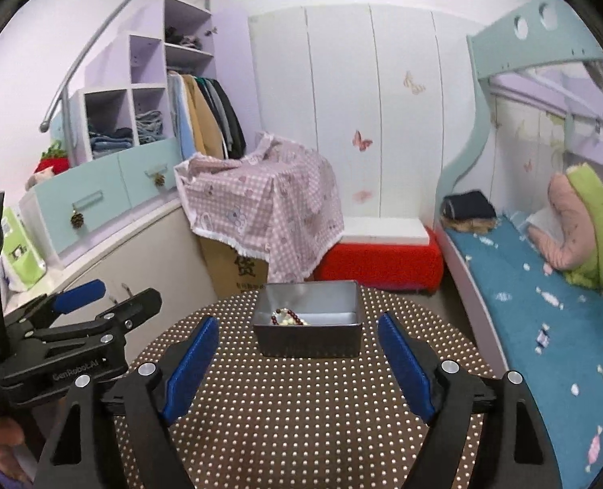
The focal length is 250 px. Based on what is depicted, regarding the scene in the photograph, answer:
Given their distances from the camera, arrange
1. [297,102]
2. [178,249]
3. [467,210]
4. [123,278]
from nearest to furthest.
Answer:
[123,278] < [178,249] < [467,210] < [297,102]

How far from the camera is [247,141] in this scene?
4.866 ft

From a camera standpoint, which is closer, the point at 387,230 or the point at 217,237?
the point at 217,237

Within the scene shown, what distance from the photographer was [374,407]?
0.245 metres

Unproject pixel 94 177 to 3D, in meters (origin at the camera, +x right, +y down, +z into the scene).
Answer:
(-0.726, -0.249, 0.627)

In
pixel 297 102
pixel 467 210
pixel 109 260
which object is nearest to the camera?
pixel 109 260

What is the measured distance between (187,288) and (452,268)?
1343 millimetres

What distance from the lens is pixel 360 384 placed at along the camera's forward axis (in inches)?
10.98

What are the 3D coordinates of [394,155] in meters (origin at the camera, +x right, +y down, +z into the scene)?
(0.579, -0.562, 1.410)

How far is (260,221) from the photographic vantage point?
35.80 inches

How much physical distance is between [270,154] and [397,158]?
77.9 centimetres

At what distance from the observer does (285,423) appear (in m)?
0.239

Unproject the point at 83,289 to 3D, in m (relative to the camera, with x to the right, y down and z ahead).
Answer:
(-0.199, 0.038, 0.160)

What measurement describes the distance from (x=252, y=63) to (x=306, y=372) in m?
1.660

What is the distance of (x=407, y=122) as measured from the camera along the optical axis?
1293 mm

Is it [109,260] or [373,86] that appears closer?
[109,260]

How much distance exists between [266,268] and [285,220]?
0.892 ft

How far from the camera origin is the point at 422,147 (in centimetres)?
133.6

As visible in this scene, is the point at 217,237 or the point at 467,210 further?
the point at 467,210

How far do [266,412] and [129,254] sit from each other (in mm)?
759

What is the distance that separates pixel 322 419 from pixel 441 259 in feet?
4.276

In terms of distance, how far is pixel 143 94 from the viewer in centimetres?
85.1

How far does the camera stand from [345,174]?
5.067ft
